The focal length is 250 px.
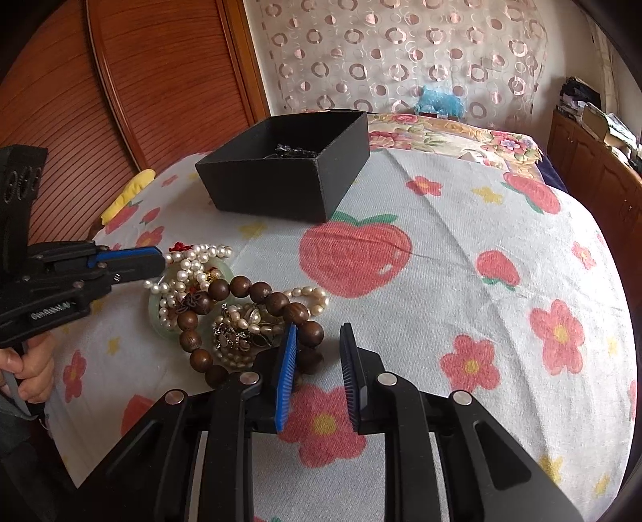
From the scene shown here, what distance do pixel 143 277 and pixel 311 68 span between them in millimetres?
2148

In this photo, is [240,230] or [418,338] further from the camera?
[240,230]

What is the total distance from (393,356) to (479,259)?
0.091 metres

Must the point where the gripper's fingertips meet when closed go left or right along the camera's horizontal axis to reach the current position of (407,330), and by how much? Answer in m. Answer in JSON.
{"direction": "right", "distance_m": 0.046}

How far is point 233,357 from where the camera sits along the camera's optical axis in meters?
0.122

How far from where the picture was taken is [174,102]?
69.7 cm

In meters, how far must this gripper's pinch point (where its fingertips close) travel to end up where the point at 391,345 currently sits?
0.037

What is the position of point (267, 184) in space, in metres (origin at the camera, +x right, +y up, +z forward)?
(-0.040, 0.065, 0.176)

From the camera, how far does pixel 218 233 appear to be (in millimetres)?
208

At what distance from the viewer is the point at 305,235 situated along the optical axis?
184 millimetres

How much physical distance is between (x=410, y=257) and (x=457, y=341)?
6.4cm

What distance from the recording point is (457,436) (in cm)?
5.1

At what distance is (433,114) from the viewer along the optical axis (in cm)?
136.0

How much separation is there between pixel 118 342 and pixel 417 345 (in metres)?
0.218

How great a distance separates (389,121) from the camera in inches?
41.15

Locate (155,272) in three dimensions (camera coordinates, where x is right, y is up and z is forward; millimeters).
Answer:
(-114, -1, 145)

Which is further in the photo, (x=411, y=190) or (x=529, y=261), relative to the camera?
(x=411, y=190)

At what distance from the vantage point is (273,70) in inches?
62.90

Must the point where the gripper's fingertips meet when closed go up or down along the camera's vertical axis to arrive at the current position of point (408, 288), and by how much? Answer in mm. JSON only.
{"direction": "up", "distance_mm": 26}

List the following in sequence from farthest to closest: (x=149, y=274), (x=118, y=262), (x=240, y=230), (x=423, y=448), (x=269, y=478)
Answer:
(x=240, y=230) → (x=149, y=274) → (x=118, y=262) → (x=269, y=478) → (x=423, y=448)

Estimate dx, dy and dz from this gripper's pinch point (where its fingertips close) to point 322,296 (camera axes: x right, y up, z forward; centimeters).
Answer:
(0.1, 2.1, 1.3)

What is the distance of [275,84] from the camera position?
1.714 m

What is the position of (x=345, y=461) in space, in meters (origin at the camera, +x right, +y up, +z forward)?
(0.011, -0.086, 0.086)

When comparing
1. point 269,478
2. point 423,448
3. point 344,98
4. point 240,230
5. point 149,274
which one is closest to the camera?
point 423,448

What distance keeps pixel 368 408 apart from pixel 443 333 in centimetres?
7.2

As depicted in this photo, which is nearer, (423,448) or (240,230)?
(423,448)

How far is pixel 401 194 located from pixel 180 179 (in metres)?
0.325
